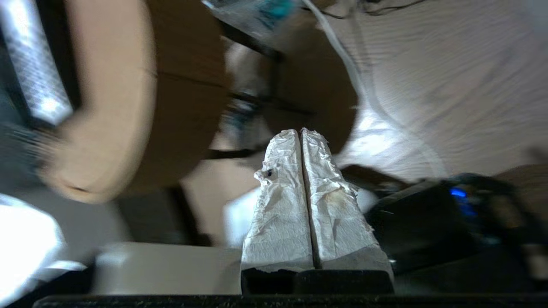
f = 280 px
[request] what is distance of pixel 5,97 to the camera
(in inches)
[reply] Somewhere near 16.6 in.
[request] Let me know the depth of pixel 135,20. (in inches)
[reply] 13.3 in from the camera.
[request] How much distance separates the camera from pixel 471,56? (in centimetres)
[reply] Somewhere near 63.8 cm.
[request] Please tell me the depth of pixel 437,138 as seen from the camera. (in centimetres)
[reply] 69.9 cm or so.
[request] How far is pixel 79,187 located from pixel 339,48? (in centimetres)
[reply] I'd say 73.0 cm.
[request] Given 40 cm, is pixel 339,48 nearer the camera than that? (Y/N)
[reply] N
